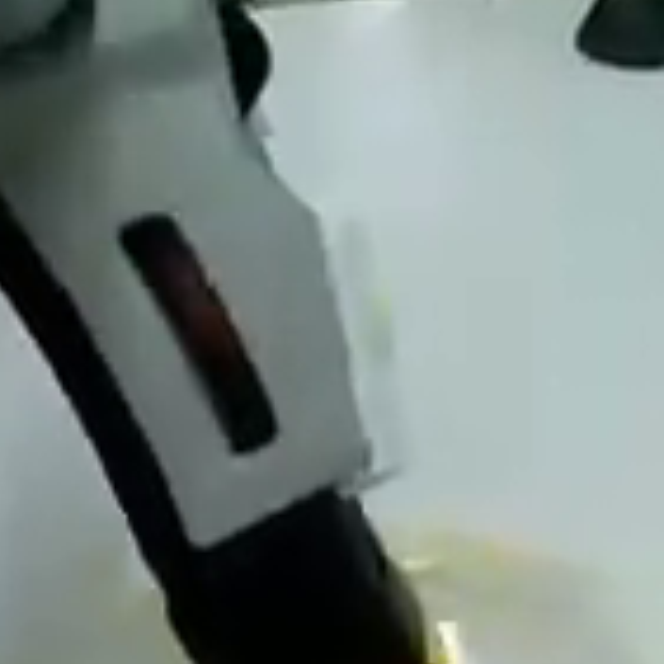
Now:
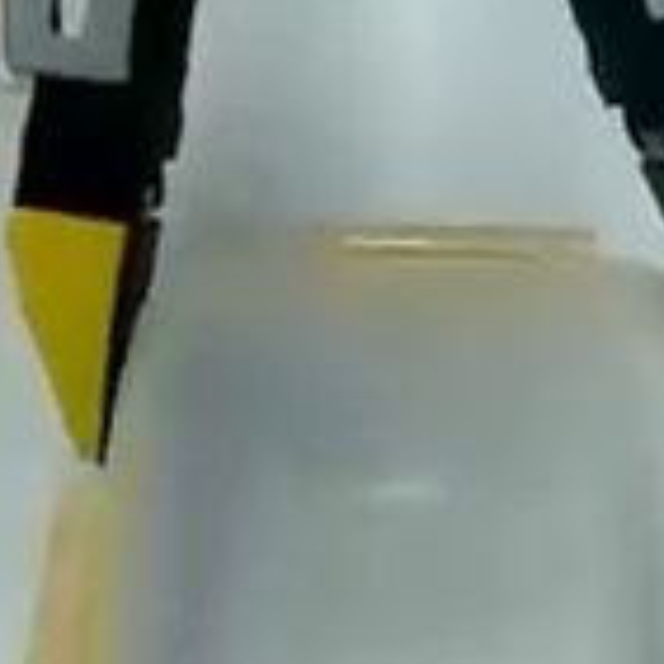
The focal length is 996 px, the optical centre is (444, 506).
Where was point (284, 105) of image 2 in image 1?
hidden
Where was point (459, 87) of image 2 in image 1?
[377, 252]
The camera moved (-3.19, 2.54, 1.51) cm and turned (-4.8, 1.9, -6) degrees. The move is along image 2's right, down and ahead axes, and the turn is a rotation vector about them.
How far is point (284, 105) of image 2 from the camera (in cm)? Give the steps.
Same point in image 1: hidden, so can't triangulate
Depth by eye ≈ 33.9 cm
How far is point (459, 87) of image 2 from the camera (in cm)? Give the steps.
Same point in image 1: (377, 252)
Lens distortion: too large to triangulate
Depth by eye ≈ 35.2 cm
